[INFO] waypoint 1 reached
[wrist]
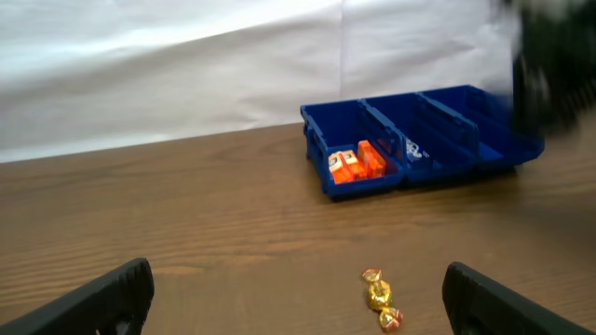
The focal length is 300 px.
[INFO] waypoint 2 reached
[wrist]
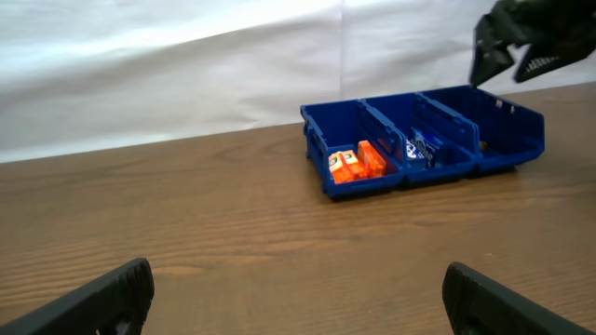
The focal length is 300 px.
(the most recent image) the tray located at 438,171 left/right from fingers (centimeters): 17 to the right
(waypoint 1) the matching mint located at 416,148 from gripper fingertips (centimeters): 40
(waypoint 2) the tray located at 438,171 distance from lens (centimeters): 39
